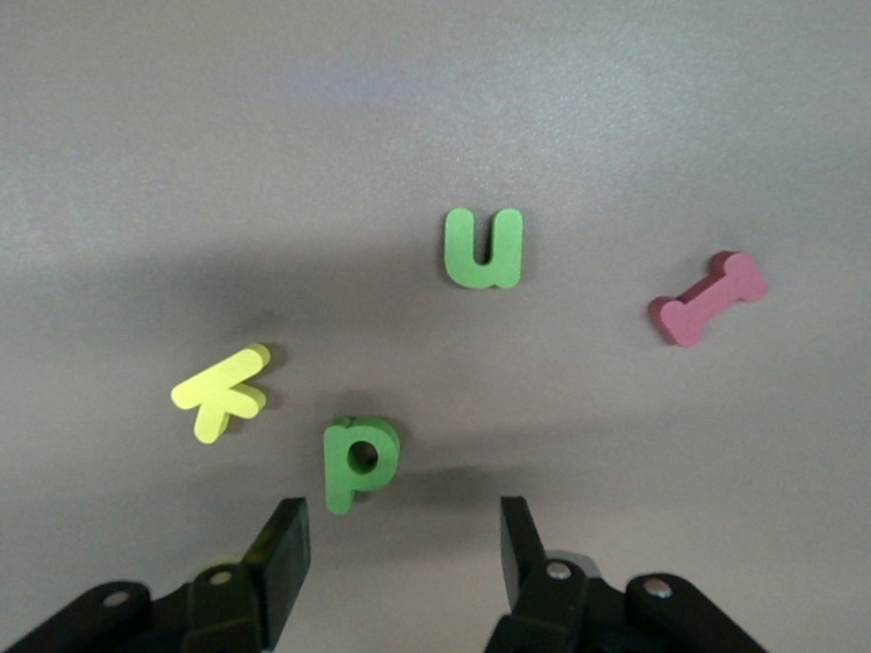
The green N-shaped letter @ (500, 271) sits 83 mm from the gripper's fingertips.
